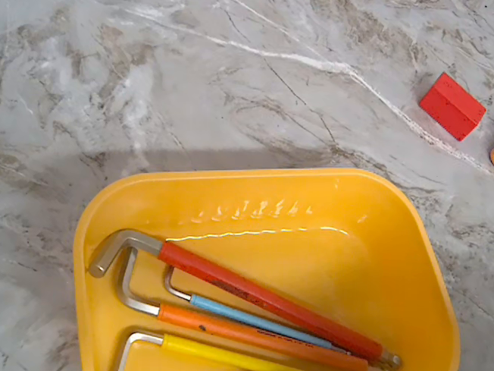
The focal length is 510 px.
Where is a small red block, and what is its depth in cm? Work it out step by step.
Pixel: (447, 102)
Edge pixels: (431, 88), (476, 128)
Span in the image = √((476 - 431)² + (128 - 88)²) = 60 px
Actual span ≈ 5.7 cm
Depth = focal length · actual span / span in the image = 510 · 5.7 / 60 = 48.5 cm
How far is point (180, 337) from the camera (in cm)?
33.9
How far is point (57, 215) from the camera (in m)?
0.352
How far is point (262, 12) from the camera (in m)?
0.500
